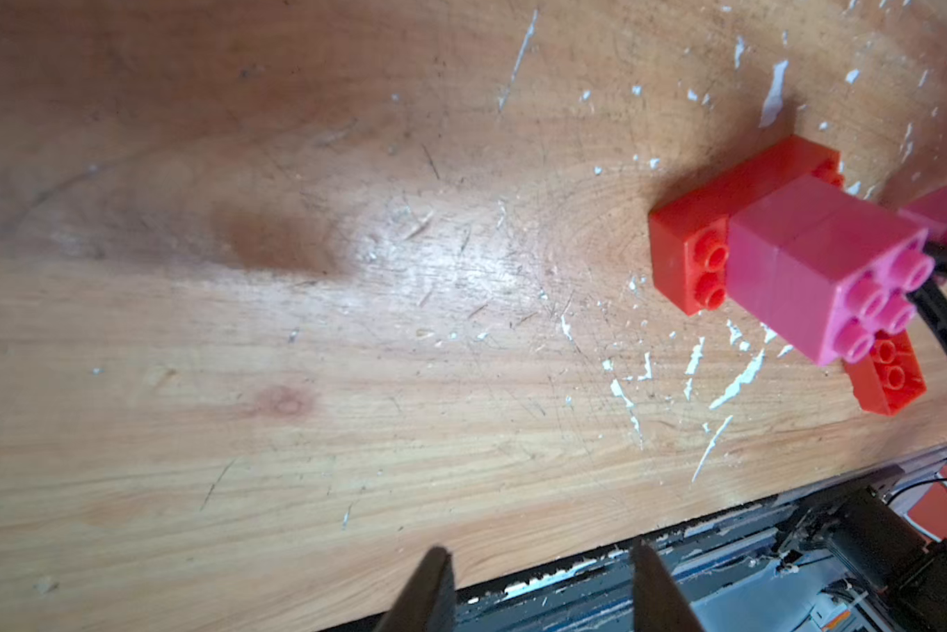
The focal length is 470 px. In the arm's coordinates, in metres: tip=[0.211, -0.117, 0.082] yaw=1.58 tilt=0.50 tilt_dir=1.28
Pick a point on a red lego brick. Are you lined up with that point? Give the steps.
Red lego brick: pixel (886, 378)
Where the gripper would land: (433, 361)
Error right in the image ≈ 0.247 m
Error up in the image ≈ -0.092 m
Image right, in the arm's axes = (cos(yaw), sin(yaw)) = (cos(1.58), sin(1.58)) = (-0.009, 1.000)
Image up, in the arm's axes = (-sin(yaw), cos(yaw)) = (-1.000, -0.009)
Move = error right · image right + error up · image up = 0.247 · (-0.009, 1.000) + (-0.092) · (-1.000, -0.009) = (0.090, 0.248) m
Goal = tip + move = (0.211, -0.117) + (0.090, 0.248) = (0.301, 0.131) m
Length of the move = √(0.090² + 0.248²) = 0.264 m
Lined up (within 0.02 m)? 0.264 ≥ 0.02, so no
